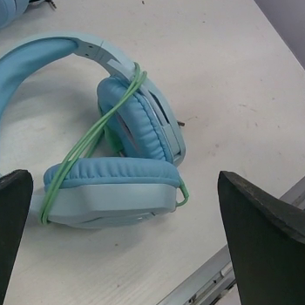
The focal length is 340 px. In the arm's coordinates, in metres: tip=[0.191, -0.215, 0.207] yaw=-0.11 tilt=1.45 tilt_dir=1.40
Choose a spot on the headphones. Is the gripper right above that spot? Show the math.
Headphones: pixel (133, 124)
Where the gripper would land: (23, 261)
Offset right in the picture: about 0.061 m
Offset up in the picture: about 0.112 m
Picture right, in the arm's axes = (cos(yaw), sin(yaw)) = (cos(-0.11), sin(-0.11)) = (0.994, -0.110)
Picture up, in the arm's axes = (-sin(yaw), cos(yaw)) = (0.110, 0.994)
Move = offset right * picture right + offset up * picture up = 0.061 * (0.994, -0.110) + 0.112 * (0.110, 0.994) = (0.073, 0.105) m
New position = tip + move = (0.191, -0.215) + (0.073, 0.105) = (0.264, -0.110) m
Distance to move = sqrt(0.073^2 + 0.105^2) = 0.128 m
Lined up (within 0.02 m)? 0.128 >= 0.02, so no
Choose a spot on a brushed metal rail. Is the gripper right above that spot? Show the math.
Brushed metal rail: pixel (181, 294)
Where the gripper would land: (23, 261)
Offset right in the picture: about 0.163 m
Offset up in the picture: about -0.016 m
Picture right, in the arm's axes = (cos(yaw), sin(yaw)) = (cos(-0.11), sin(-0.11)) = (0.994, -0.110)
Picture up, in the arm's axes = (-sin(yaw), cos(yaw)) = (0.110, 0.994)
Move = offset right * picture right + offset up * picture up = 0.163 * (0.994, -0.110) + (-0.016) * (0.110, 0.994) = (0.160, -0.034) m
New position = tip + move = (0.191, -0.215) + (0.160, -0.034) = (0.351, -0.249) m
Distance to move = sqrt(0.160^2 + (-0.034)^2) = 0.164 m
Lined up (within 0.02 m)? 0.164 >= 0.02, so no
